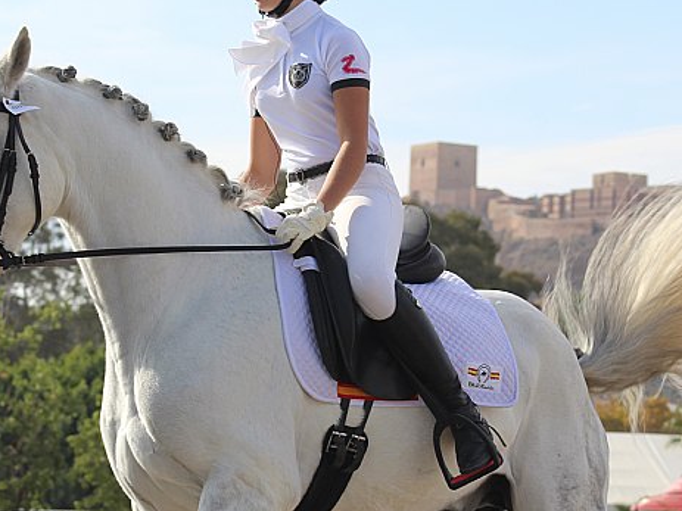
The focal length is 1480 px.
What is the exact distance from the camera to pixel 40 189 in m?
5.26

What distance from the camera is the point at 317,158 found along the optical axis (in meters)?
6.03

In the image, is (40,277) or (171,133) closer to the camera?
(171,133)

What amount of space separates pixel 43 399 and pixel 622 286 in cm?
2573

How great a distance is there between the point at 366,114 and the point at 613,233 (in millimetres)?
2401

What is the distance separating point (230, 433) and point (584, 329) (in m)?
2.90

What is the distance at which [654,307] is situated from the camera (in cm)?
750

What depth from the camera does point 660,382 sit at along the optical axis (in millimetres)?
7689

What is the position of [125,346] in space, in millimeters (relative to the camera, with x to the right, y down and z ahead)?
(-799, 339, 5481)

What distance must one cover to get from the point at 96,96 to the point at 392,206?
125cm

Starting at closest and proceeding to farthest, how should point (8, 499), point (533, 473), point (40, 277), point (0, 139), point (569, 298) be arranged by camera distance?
point (0, 139) < point (533, 473) < point (569, 298) < point (8, 499) < point (40, 277)

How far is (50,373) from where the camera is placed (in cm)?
3412

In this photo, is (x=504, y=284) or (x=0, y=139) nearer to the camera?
(x=0, y=139)

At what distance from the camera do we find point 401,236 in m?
6.09

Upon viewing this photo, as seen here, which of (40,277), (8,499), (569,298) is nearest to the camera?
(569,298)

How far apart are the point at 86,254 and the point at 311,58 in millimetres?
1246

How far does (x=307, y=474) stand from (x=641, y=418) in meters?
3.15

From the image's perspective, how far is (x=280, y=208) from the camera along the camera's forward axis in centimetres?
619

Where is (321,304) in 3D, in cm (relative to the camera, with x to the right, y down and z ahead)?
(-7, 18, 562)

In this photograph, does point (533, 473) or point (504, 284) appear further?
point (504, 284)

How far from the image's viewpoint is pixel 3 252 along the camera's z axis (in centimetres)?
516

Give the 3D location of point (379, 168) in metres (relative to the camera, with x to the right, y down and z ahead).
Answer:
(0.16, -0.35, 6.03)

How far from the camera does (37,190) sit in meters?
5.24
